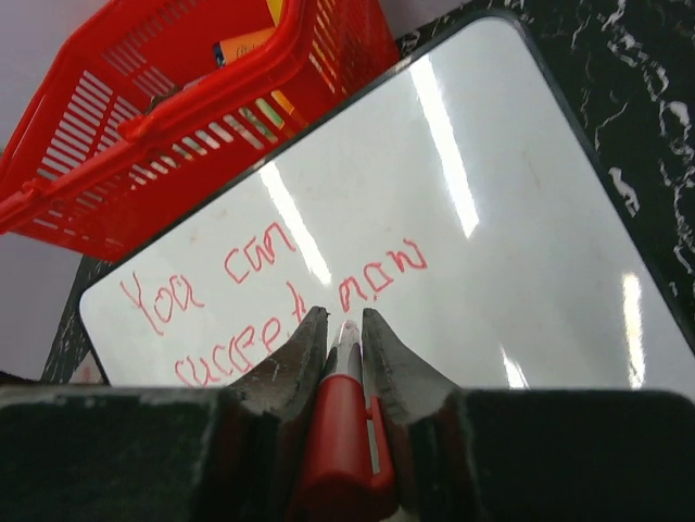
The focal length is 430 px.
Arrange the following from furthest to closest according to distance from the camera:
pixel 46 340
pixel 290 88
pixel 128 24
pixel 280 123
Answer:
pixel 46 340, pixel 128 24, pixel 280 123, pixel 290 88

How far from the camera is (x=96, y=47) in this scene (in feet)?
1.90

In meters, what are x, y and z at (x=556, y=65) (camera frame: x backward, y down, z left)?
(-0.431, -0.204, -0.210)

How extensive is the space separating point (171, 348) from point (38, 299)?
62.0cm

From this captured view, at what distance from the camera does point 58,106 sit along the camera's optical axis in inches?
21.60

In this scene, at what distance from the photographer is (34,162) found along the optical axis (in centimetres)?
50.9

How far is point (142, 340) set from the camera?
0.35m

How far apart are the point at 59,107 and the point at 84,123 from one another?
0.03 metres

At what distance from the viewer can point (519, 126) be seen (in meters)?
0.23

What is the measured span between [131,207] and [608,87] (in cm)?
47.0

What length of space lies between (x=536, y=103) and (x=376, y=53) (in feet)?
0.86

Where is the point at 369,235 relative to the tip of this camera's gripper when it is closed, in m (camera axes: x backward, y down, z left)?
(-0.124, -0.039, -0.013)

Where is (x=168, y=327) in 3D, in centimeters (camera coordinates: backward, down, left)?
(-33.9, 5.0, 14.6)

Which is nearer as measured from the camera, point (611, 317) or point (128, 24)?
point (611, 317)

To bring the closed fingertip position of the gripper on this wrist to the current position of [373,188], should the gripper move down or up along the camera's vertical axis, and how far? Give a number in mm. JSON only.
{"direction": "up", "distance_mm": 68}

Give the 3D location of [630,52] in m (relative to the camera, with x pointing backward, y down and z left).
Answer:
(-0.394, -0.199, -0.261)

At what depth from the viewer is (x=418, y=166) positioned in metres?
0.26

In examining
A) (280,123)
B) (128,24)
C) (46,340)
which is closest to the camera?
(280,123)

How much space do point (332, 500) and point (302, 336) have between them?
0.172 feet

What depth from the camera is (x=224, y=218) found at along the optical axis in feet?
1.01

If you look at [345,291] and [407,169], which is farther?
[345,291]

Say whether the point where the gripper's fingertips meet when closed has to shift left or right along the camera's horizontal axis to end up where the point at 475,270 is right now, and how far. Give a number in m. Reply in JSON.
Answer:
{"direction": "right", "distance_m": 0.075}

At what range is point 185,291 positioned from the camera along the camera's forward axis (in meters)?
0.33

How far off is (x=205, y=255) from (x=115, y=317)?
0.11m

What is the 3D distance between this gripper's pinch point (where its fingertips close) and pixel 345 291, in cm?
13.5

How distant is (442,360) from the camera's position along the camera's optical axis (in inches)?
10.53

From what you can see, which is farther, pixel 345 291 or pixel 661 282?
pixel 345 291
